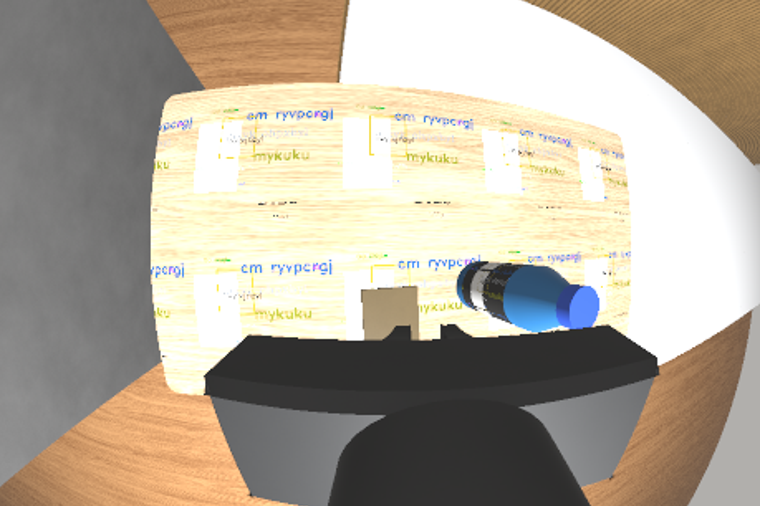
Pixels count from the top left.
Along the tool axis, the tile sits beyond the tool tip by 13.8 cm.
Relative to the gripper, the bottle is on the right.
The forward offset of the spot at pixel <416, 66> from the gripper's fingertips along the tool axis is 19.3 cm.
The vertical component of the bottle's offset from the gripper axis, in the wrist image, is 0.2 cm up.
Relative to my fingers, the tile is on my left.
